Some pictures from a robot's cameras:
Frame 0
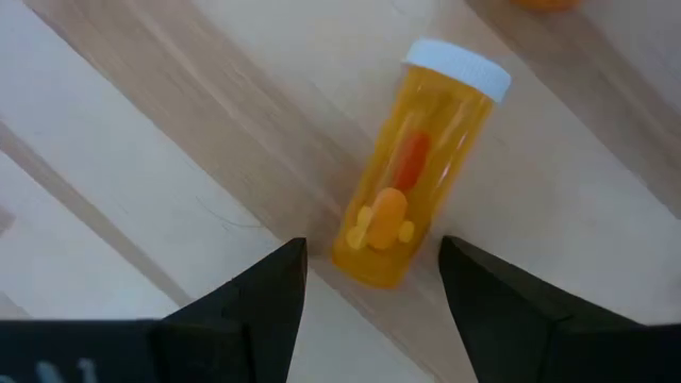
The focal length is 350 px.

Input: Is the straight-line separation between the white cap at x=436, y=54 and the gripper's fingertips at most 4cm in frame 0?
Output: Nope.
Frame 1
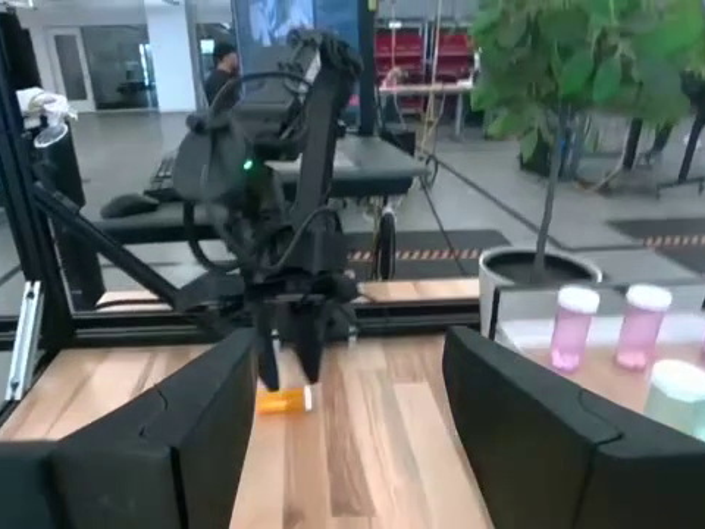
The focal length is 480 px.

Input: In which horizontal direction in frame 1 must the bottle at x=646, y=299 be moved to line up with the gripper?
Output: left
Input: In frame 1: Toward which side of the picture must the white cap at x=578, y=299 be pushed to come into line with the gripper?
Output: left
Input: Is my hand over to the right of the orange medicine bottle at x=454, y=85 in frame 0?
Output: Nope.
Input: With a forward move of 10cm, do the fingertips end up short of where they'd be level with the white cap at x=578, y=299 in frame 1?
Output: Yep.
